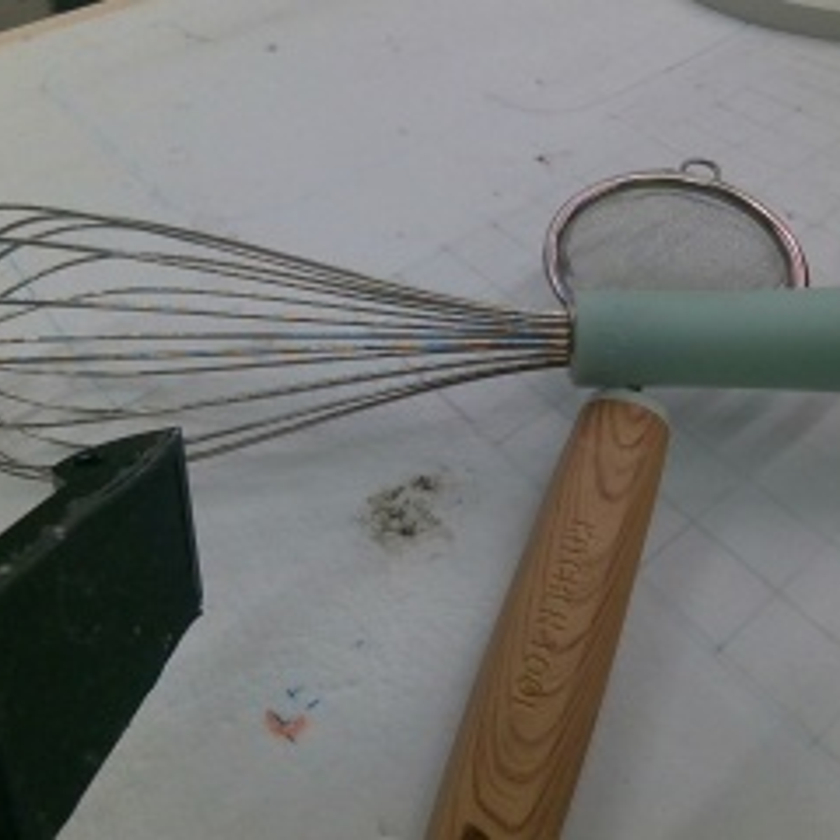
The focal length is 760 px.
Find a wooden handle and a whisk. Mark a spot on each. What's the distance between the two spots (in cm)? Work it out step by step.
Wooden handle: pixel (519, 750), depth ≈ 12.9 cm
Whisk: pixel (89, 327), depth ≈ 22.8 cm
Gap across the image ≈ 15.0 cm
Depth gap = 22.8 - 12.9 = 9.9 cm
Straight-line distance = √(gap across the image² + depth gap²) = √(15.0² + 9.9²) = 18.0 cm
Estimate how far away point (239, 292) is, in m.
0.236
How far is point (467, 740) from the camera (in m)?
0.132
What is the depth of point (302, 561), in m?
0.174
